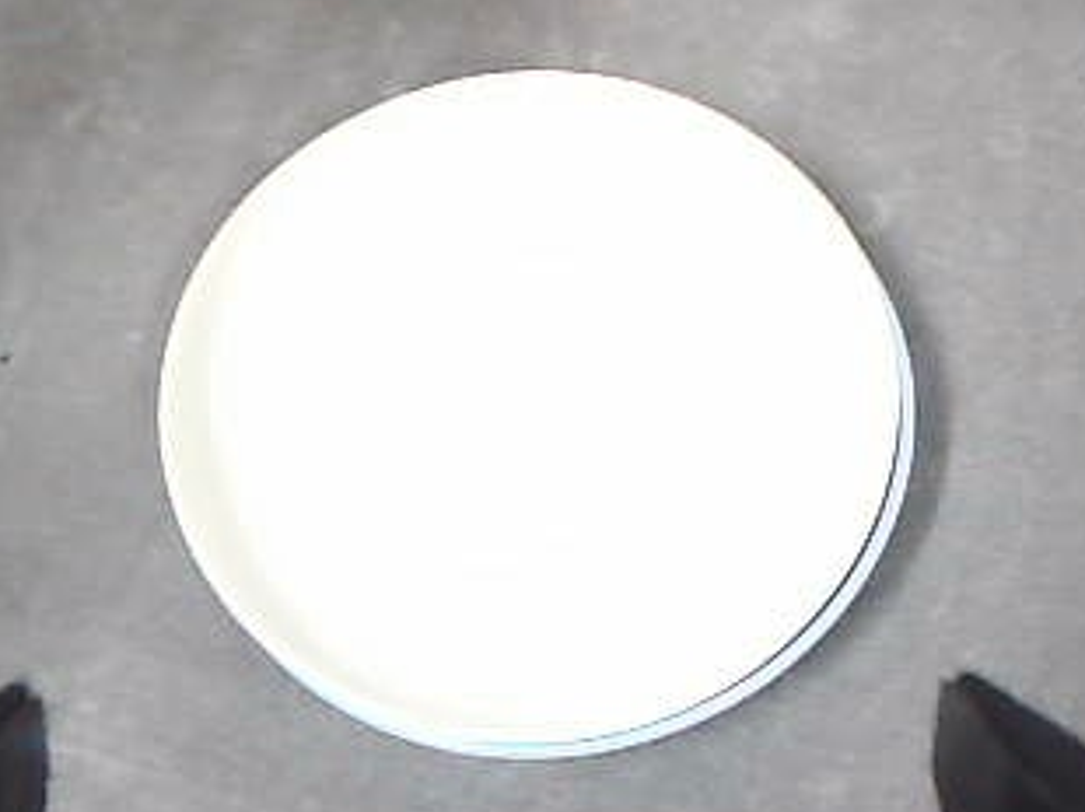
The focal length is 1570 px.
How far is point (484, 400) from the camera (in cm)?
46.3
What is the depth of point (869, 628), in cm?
41.6
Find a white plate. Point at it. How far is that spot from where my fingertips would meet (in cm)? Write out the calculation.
Where the fingertips would meet: at (502, 731), depth ~ 12.3 cm
White plate: at (533, 407), depth ~ 46.0 cm
Forward = object depth - fingertip depth = 46.0 - 12.3 = 33.7 cm
Right of the fingertips ~ 1.2 cm
Down from the fingertips ~ -1.3 cm
Total distance = sqrt(forward**2 + right**2 + down**2) = sqrt(33.7**2 + 1.2**2 + (-1.3)**2) = 33.7 cm
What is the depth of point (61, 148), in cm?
54.1
